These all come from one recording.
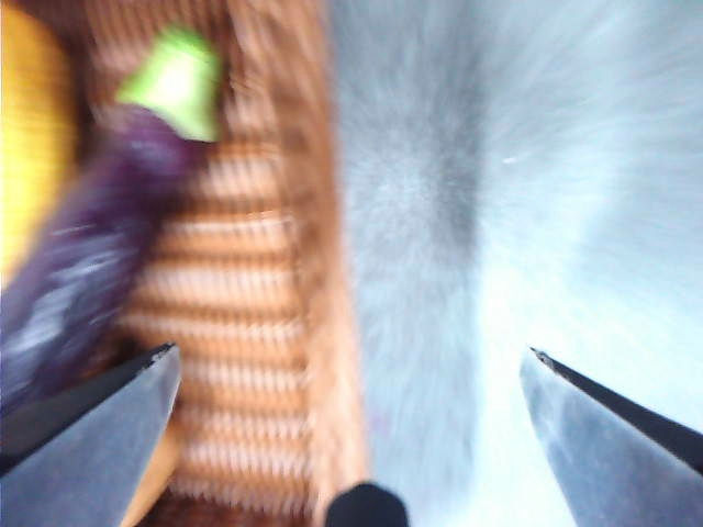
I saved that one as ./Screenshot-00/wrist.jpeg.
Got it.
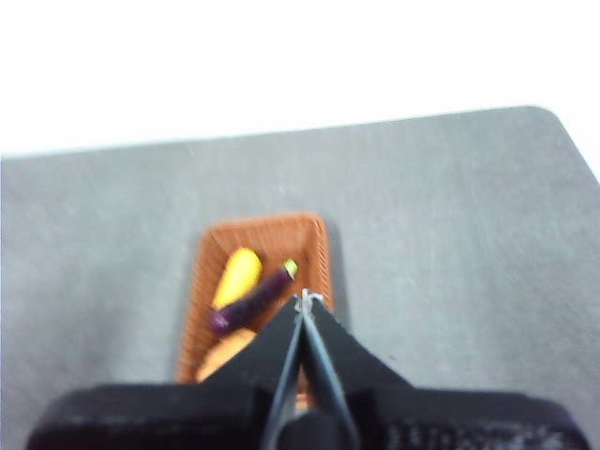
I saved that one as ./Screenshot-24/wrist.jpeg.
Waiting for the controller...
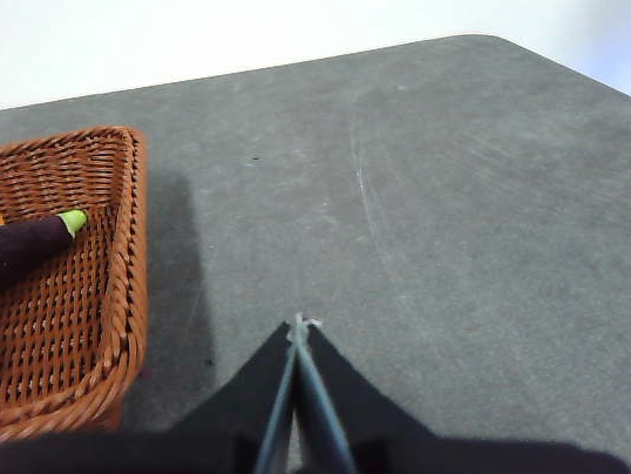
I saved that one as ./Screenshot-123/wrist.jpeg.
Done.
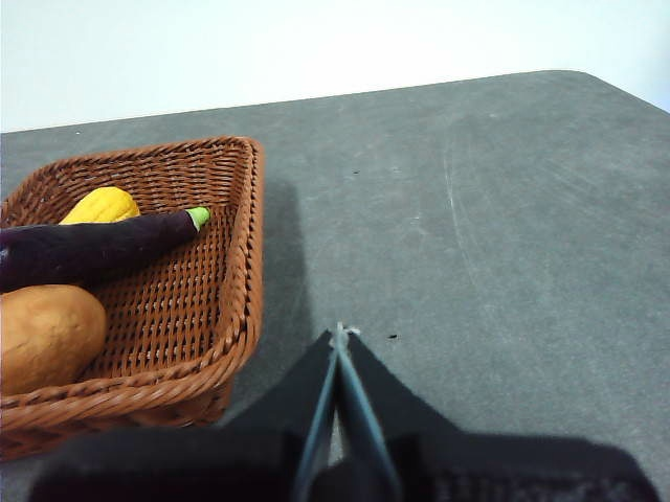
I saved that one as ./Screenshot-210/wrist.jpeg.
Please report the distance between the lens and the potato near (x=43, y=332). Around 230 mm.
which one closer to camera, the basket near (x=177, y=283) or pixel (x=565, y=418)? The closer one is pixel (x=565, y=418).
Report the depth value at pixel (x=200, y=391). I'd say 205 mm.
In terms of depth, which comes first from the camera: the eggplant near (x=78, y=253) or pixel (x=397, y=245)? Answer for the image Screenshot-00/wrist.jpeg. The eggplant near (x=78, y=253) sits closer.
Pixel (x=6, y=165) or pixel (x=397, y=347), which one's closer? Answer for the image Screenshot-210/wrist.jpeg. Pixel (x=397, y=347).
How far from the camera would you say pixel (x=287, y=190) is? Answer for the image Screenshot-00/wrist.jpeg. About 173 mm from the camera.
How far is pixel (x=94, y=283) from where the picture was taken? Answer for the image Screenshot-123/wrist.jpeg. I'd say 333 mm.
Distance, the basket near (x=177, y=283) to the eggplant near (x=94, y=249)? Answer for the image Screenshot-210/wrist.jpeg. I get 60 mm.
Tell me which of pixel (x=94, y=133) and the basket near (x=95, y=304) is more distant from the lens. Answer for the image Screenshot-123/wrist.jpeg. I'd go with pixel (x=94, y=133).
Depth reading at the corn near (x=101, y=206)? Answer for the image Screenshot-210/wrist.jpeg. Roughly 348 mm.
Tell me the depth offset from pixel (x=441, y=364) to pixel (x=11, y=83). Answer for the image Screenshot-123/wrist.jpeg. 369 mm behind.
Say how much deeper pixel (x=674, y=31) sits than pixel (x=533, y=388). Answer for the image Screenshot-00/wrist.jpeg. That's about 22 mm.
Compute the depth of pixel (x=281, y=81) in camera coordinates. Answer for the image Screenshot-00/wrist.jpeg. Roughly 155 mm.
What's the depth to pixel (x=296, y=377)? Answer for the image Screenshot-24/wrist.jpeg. Roughly 111 mm from the viewpoint.
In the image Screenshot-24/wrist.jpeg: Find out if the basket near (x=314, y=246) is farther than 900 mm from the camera no
